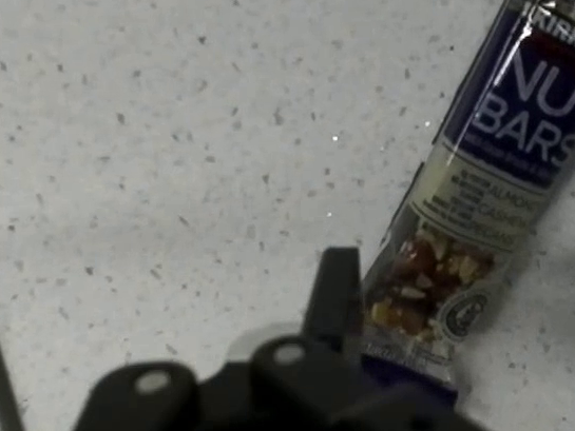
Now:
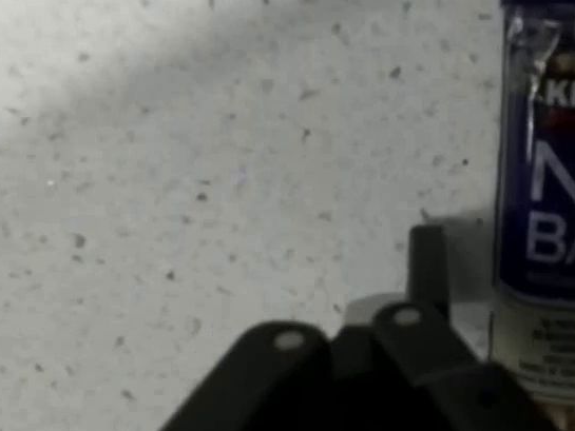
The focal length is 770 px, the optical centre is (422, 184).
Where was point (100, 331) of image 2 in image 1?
[126, 60]
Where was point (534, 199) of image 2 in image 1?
[493, 84]
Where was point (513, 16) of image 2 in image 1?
out of view
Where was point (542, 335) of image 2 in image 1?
[458, 181]
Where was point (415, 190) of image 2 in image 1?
[408, 53]
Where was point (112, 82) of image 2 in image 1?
out of view
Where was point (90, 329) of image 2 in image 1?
[118, 55]
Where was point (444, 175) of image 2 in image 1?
[433, 51]
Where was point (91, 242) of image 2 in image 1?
out of view
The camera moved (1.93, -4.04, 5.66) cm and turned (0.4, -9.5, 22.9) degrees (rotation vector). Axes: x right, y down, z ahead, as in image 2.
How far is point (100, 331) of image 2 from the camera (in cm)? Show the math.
Same point in image 1: (126, 60)
Lens distortion: small
With the camera's turn undone = (126, 60) rotated by (-0.4, 9.5, -22.9) degrees = (240, 166)
Parallax in y = 166 - 331 = -165 px
Pixels from centre = 166 - 184 = -18 px
Depth = (focal length * move down - pixels from centre * move ahead) / parallax = (770 * (-4.04) - (-18) * 5.66) / (-165) = (-3110.8 - (-101.88)) / (-165) = -3008.92 / (-165) = 18.2 cm
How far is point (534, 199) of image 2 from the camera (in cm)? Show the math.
Same point in image 1: (493, 84)
Lens distortion: small
With the camera's turn undone = (493, 84) rotated by (-0.4, 9.5, -22.9) degrees = (576, 41)
Parallax in y = 41 - 199 = -158 px
Pixels from centre = 41 - 184 = -143 px
Depth = (focal length * move down - pixels from centre * move ahead) / parallax = (770 * (-4.04) - (-143) * 5.66) / (-158) = (-3110.8 - (-809.38)) / (-158) = -2301.42 / (-158) = 14.6 cm
